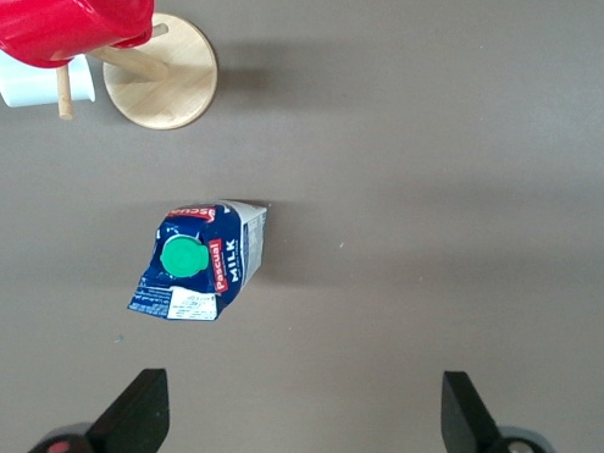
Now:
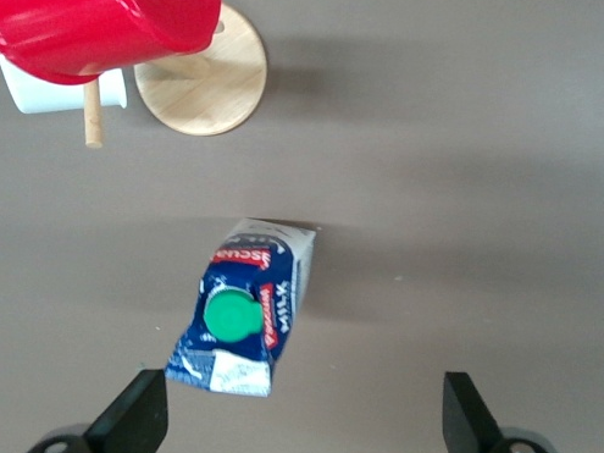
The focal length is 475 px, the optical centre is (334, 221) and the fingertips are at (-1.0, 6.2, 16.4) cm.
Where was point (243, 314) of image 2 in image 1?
[192, 255]
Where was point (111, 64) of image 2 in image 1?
[75, 49]
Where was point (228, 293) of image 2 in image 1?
[180, 239]
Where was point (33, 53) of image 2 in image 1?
[18, 43]
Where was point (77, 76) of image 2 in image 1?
[50, 61]
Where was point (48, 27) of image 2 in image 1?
[27, 25]
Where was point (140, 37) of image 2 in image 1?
[95, 28]
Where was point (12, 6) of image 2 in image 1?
[2, 11]
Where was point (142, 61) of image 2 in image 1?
[100, 52]
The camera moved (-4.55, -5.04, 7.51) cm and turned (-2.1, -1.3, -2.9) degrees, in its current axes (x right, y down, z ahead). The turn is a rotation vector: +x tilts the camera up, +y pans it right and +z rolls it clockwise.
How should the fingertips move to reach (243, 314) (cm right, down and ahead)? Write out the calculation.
In image 1: (192, 255)
Lens distortion: small
Without the rotation = (192, 255) rotated by (2.1, 1.3, 2.9) degrees = (203, 230)
Parallax in y = 230 − 314 = -84 px
Pixels from centre = 230 − 221 = 9 px
Depth = (focal length × move down − pixels from centre × move ahead) / parallax = (475 × (-5.04) − 9 × 7.51) / (-84) = (-2394 − 67.59) / (-84) = -2461.59 / (-84) = 29.3 cm
Right of the camera = (x − centre x) × depth / focal length = (243 − 334) × 29.3 / 475 = -5.6 cm
Down from the camera = (y − centre y) × depth / focal length = (314 − 221) × 29.3 / 475 = 5.7 cm
From the fingertips = (right, down, depth) − fingertips = (-5.6, 5.7, 29.3) − (-1.0, 6.2, 16.4) = (-4.6, -0.5, 12.9) cm
Between the fingers? no
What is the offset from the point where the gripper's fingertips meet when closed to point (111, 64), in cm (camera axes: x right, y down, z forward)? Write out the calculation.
In image 1: (75, 49)
Lens distortion: small
Without the rotation = (75, 49) rotated by (2.1, 1.3, 2.9) degrees = (95, 18)
Parallax in y = 18 − 64 = -46 px
Pixels from centre = 18 − 221 = -203 px
Depth = (focal length × move down − pixels from centre × move ahead) / parallax = (475 × (-5.04) − (-203) × 7.51) / (-46) = (-2394 − (-1524.53)) / (-46) = -869.47 / (-46) = 18.9 cm
Right of the camera = (x − centre x) × depth / focal length = (111 − 334) × 18.9 / 475 = -8.9 cm
Down from the camera = (y − centre y) × depth / focal length = (64 − 221) × 18.9 / 475 = -6.2 cm
From the fingertips = (right, down, depth) − fingertips = (-8.9, -6.2, 18.9) − (-1.0, 6.2, 16.4) = (-7.9, -12.4, 2.5) cm
Between the fingers? no
